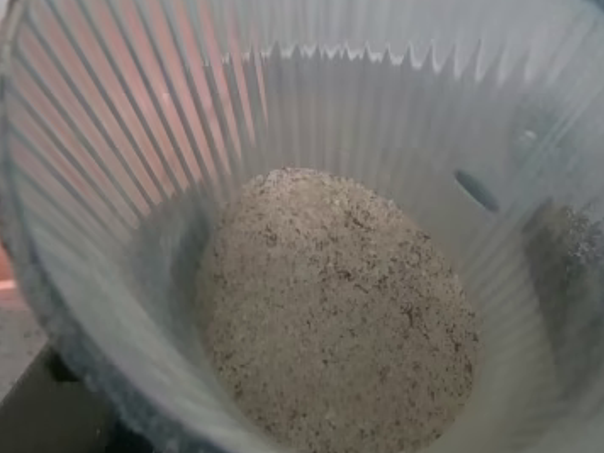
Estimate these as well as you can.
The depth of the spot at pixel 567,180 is 12.9 cm.
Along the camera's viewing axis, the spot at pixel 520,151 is 13.8 cm out.
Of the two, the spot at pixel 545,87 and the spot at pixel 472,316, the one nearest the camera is the spot at pixel 545,87.
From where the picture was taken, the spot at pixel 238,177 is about 15.7 cm away.
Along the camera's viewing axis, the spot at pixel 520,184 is 14.0 cm out.
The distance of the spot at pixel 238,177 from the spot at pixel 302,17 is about 4.6 cm.
